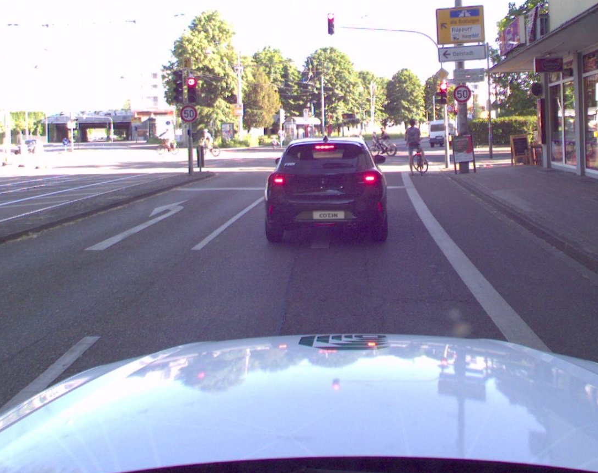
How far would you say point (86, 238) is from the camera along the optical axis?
8255mm

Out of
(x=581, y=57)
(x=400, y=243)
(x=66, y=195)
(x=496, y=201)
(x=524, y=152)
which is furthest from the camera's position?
(x=524, y=152)

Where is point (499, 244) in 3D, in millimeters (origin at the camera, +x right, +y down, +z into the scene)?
(2643, 92, 7000)

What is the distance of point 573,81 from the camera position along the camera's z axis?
510 inches

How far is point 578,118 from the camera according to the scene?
509 inches

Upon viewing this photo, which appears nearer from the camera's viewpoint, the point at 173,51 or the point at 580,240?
the point at 580,240

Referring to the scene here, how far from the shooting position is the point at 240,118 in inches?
2175

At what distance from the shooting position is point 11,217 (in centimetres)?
1061

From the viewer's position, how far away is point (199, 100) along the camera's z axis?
60.5m

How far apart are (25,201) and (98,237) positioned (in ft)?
20.1

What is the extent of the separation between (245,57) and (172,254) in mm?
56061

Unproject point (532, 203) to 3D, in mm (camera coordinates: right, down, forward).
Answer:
(4135, -575, 9246)

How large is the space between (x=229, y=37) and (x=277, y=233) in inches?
2150

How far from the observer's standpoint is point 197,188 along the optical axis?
1485 cm

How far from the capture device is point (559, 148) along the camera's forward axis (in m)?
15.2

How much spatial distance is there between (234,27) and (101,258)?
56.5 m

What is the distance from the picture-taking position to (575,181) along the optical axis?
1196 cm

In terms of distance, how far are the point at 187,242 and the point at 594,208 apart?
631 centimetres

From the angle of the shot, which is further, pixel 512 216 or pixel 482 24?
pixel 482 24

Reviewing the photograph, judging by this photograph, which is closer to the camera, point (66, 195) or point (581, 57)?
point (581, 57)

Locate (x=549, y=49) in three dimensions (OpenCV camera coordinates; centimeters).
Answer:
(631, -457, 1245)

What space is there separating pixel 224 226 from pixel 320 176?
2.46 m

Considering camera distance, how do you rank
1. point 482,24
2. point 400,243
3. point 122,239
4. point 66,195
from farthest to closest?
point 482,24, point 66,195, point 122,239, point 400,243
